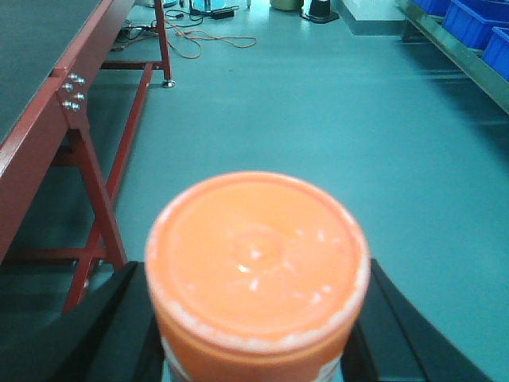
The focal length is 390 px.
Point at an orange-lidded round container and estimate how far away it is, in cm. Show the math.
Location: (258, 263)
Edges: (146, 276), (369, 276)
Size in pixels = 369 - 146 = 223 px
Actual size ≈ 4.9 cm
Distance from the camera = focal length · actual size / size in pixels = 390 · 4.9 / 223 = 8.6 cm
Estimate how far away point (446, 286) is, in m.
1.352
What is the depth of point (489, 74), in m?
1.812
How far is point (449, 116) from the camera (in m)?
2.106
